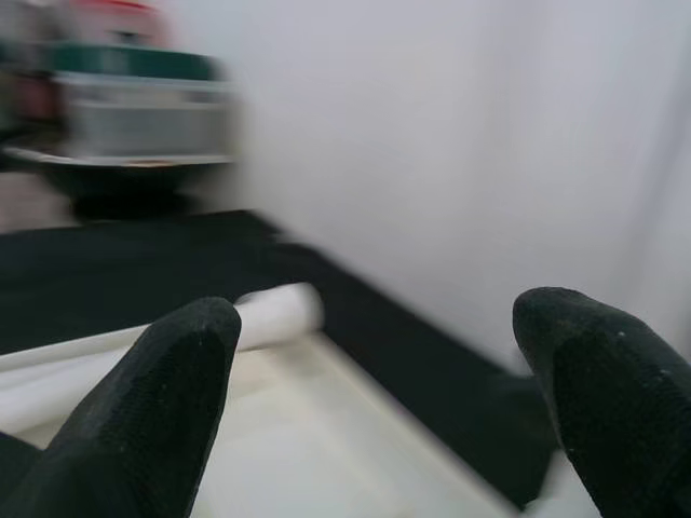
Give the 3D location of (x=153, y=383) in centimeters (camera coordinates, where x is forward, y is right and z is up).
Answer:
(6.7, -3.0, -1.9)

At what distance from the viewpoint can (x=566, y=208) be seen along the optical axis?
1.359 ft

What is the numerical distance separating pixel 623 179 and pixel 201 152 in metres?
0.79

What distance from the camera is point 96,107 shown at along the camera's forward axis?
815 mm

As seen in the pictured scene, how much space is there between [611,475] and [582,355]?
0.02 m

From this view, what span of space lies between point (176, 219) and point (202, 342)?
821 millimetres

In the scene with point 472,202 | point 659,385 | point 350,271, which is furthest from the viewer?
point 350,271

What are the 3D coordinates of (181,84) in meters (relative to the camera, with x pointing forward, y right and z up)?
(0.869, -0.335, 0.344)

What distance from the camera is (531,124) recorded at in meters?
0.42

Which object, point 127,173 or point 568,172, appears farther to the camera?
point 127,173

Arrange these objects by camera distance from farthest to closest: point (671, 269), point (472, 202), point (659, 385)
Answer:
1. point (472, 202)
2. point (671, 269)
3. point (659, 385)

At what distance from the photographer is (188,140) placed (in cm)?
91.9

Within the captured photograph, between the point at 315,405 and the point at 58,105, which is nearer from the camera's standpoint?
the point at 315,405

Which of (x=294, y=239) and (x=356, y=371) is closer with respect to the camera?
(x=356, y=371)

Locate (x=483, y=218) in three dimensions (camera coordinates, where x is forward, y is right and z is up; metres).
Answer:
(0.481, 0.142, 0.044)

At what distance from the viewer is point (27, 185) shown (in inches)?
32.54

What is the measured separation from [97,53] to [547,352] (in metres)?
0.96

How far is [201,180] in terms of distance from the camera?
0.95 metres

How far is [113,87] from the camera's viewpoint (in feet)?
2.70

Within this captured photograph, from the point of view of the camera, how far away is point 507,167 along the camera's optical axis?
450 mm

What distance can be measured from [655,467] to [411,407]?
32.7 centimetres

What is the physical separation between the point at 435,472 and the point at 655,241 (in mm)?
257

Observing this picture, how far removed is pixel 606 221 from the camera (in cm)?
39.0
